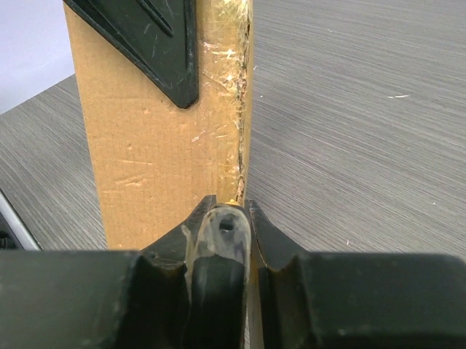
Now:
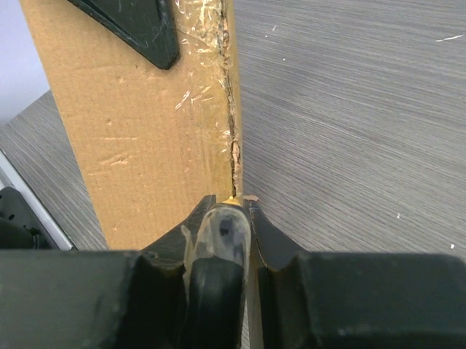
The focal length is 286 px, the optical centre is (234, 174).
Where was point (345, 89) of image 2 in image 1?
[312, 128]
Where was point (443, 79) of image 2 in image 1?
[392, 130]
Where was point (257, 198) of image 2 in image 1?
hidden
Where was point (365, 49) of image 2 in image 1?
[331, 96]
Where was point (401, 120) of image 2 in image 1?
[356, 160]
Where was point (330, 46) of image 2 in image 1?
[302, 90]
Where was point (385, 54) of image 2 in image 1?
[347, 103]
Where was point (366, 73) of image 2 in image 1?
[330, 117]
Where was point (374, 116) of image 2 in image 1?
[334, 155]
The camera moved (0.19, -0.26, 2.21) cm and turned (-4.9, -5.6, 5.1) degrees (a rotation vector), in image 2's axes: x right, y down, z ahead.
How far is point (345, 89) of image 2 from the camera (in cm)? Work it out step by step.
Same point in image 1: (312, 128)
Lens distortion: small
With the camera's turn undone = (312, 128) rotated by (4.9, 5.6, -5.1) degrees = (339, 92)
Disparity in x = 339 − 345 = -6 px, too small to triangulate
Estimated depth ≈ 25.6 cm
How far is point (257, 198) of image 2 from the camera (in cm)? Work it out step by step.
Same point in image 1: hidden, so can't triangulate
Estimated depth ≈ 21.5 cm
